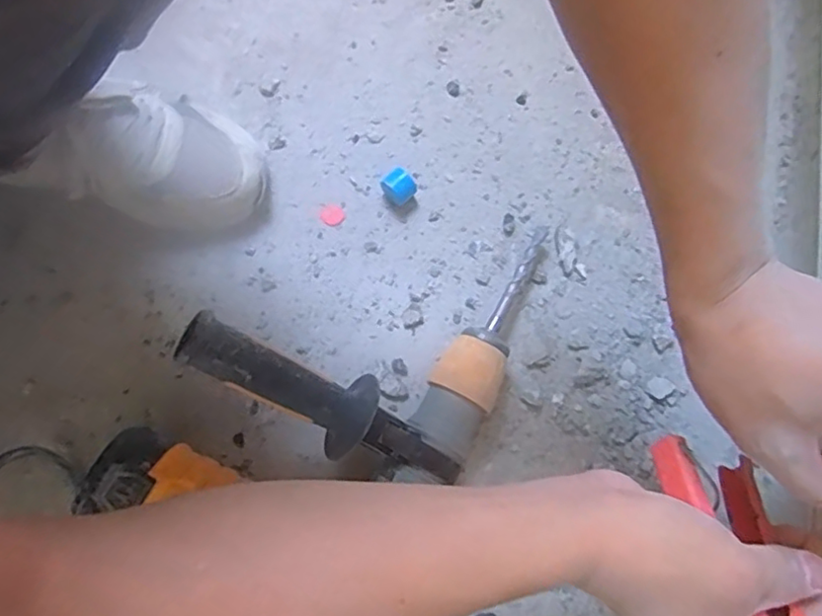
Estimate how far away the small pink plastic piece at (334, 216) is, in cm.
54.6
